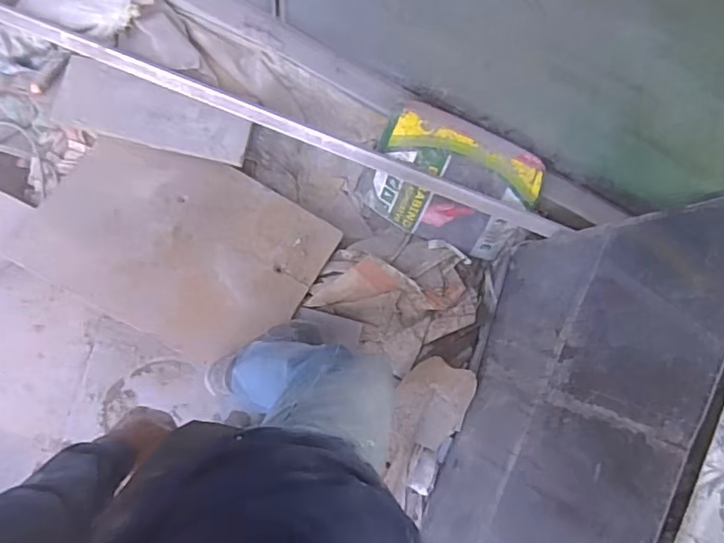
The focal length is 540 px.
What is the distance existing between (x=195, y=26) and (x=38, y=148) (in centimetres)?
48.2

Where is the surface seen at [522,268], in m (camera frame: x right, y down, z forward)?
(0.440, -0.007, 1.453)

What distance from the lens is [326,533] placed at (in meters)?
0.42

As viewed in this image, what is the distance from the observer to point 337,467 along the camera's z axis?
0.47 metres

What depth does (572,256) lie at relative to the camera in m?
1.17

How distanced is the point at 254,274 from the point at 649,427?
0.90 m

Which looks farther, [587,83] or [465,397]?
[465,397]

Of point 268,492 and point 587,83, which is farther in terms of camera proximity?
point 587,83

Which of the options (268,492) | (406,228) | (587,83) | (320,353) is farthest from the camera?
(406,228)

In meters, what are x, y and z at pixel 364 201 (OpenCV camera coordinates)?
(0.010, -0.187, 1.458)

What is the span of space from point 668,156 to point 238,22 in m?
1.22

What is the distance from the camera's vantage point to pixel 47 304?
1300 millimetres

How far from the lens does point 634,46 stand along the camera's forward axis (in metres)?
1.09

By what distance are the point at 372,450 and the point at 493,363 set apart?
80.4 centimetres

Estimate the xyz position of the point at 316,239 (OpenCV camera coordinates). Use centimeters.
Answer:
(-11.1, -8.1, 136.4)

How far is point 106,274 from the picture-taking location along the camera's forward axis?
1.31 meters

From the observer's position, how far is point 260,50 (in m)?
1.37

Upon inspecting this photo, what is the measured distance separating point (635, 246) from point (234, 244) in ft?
2.89

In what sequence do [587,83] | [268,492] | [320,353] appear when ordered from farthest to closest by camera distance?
[587,83]
[320,353]
[268,492]

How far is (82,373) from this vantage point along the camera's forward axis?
1.30 m

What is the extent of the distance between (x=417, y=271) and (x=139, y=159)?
73.8 cm

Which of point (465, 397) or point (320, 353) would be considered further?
point (465, 397)

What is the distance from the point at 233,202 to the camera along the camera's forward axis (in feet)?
4.39
